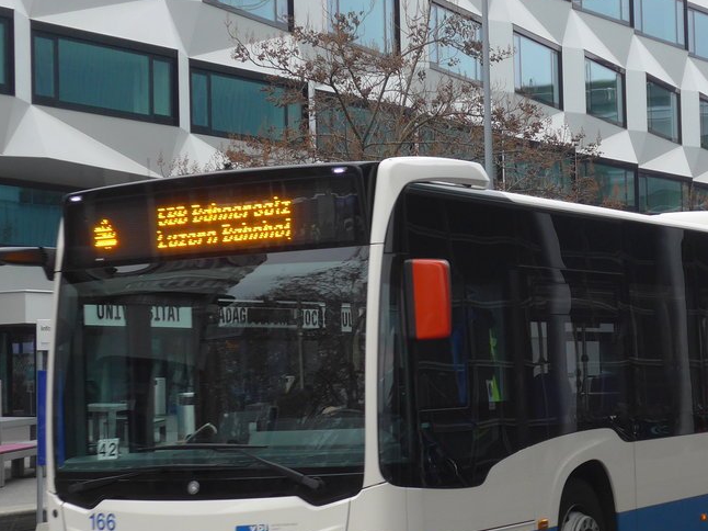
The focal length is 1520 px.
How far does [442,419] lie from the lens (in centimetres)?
840

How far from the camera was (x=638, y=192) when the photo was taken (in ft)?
158

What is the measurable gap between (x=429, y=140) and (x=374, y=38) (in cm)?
638

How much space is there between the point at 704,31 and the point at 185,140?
27.7m

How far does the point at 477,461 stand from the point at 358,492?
0.95 meters

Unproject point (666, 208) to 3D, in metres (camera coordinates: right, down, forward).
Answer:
(10.03, -1.82, 48.48)

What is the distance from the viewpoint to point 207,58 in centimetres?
3254

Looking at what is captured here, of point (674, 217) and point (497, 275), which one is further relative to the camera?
point (674, 217)

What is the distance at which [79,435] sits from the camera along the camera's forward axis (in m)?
8.86

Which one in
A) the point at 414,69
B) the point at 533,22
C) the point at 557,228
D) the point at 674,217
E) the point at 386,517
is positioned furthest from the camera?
the point at 533,22

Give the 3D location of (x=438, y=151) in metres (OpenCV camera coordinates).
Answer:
(1.49, -1.99, 26.85)

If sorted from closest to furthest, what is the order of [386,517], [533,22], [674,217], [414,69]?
[386,517]
[674,217]
[414,69]
[533,22]

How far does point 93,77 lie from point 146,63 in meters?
1.39

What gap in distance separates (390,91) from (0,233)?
9140mm

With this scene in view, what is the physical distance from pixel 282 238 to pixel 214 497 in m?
1.47

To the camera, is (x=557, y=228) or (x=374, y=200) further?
(x=557, y=228)

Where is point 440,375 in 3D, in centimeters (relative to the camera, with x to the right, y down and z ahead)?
(47, 61, 841)

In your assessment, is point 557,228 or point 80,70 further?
point 80,70

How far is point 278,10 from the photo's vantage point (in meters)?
33.9

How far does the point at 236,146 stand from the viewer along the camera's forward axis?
29.0 meters

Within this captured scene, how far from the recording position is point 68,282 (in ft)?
29.8

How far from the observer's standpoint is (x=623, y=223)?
1072 centimetres

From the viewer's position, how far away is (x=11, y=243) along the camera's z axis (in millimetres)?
31084
